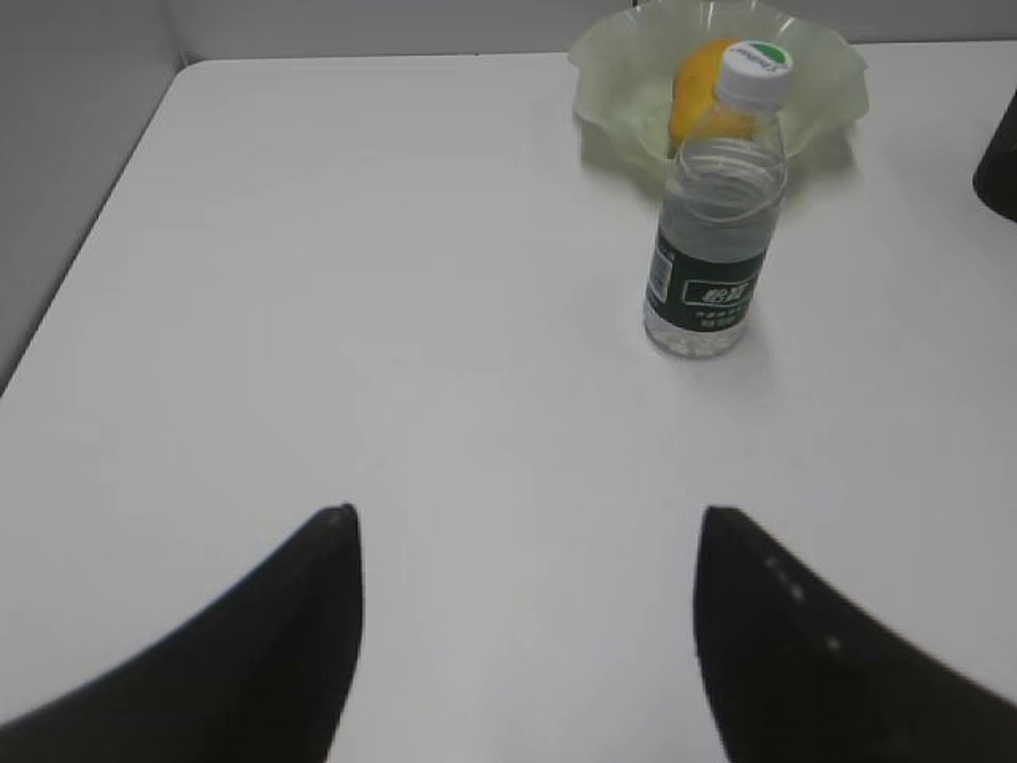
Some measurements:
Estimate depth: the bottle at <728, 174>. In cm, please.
Close to 36.2 cm.
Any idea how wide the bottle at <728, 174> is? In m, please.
My estimate is 0.055 m.
